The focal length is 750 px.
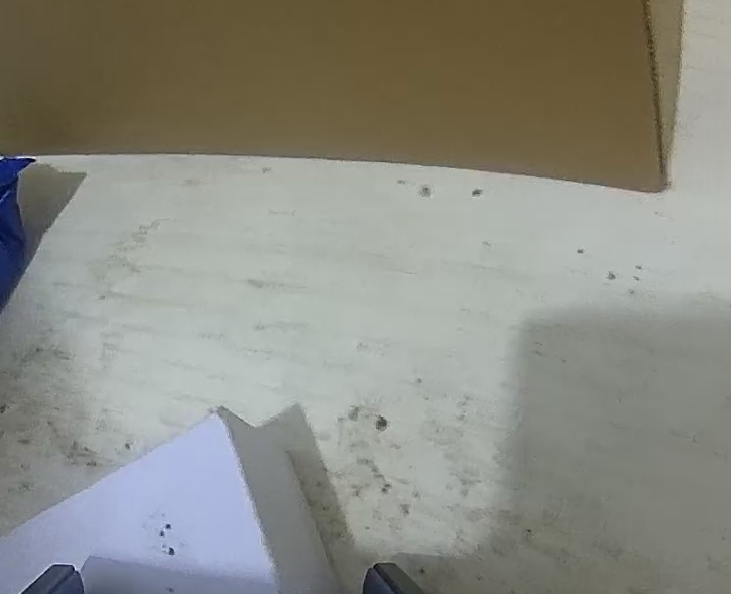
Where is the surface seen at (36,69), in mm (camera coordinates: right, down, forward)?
(-114, -85, 248)

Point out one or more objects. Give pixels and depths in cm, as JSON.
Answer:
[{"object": "cardboard box", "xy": [332, 15], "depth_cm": 18.4}]

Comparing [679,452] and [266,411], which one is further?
[266,411]

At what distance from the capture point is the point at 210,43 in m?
0.21

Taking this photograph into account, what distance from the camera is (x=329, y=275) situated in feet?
0.76

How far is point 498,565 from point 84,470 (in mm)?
137

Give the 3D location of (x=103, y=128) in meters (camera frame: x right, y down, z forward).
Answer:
(-0.098, -0.067, 0.277)

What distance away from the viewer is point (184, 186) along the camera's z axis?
0.889 ft

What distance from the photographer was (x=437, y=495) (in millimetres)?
189

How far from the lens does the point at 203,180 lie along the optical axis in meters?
0.27

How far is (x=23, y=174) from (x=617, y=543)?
0.911 ft

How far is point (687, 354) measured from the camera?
0.590 feet

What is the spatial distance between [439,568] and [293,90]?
0.14 m

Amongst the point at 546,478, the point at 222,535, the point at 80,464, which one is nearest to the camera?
the point at 222,535

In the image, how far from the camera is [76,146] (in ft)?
0.98

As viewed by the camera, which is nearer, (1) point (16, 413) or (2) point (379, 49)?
(2) point (379, 49)

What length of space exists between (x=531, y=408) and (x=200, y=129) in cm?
14.7

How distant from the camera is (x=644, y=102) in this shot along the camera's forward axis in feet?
0.57
